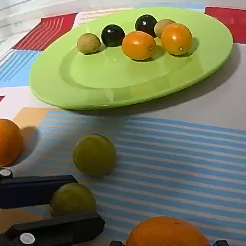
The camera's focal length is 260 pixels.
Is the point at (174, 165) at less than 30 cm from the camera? Yes
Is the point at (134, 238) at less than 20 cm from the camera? Yes
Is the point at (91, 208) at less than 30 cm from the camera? Yes
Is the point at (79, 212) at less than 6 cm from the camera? No
